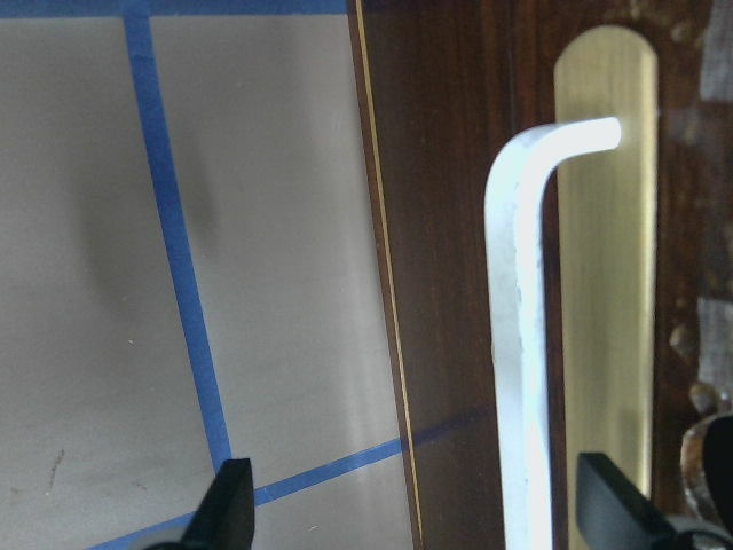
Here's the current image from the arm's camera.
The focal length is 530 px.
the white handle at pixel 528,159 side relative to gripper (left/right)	Right
